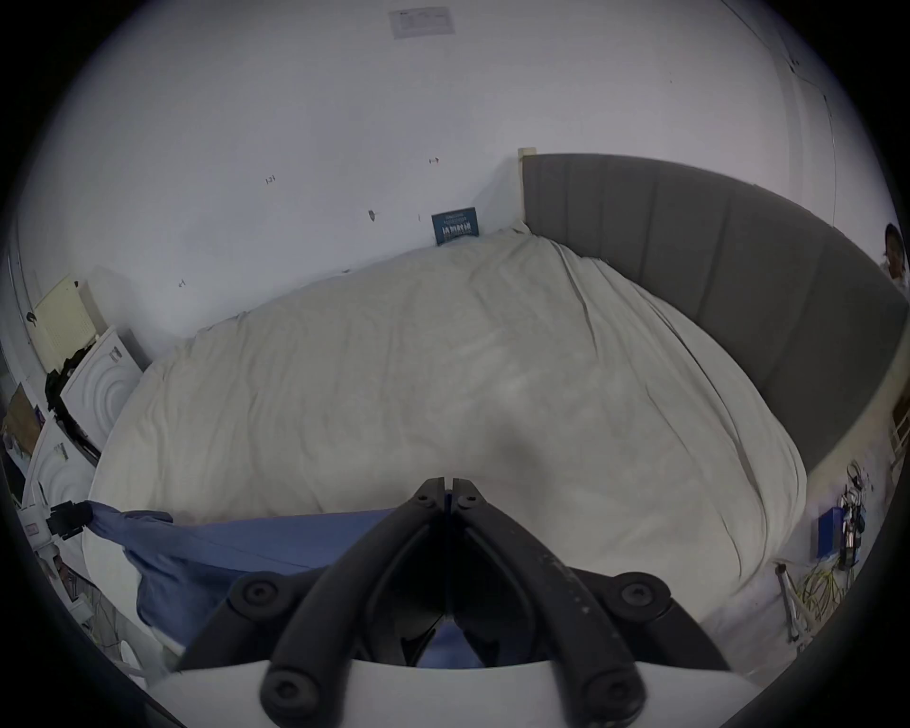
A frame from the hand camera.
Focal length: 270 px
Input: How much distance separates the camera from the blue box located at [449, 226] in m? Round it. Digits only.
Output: 0.98
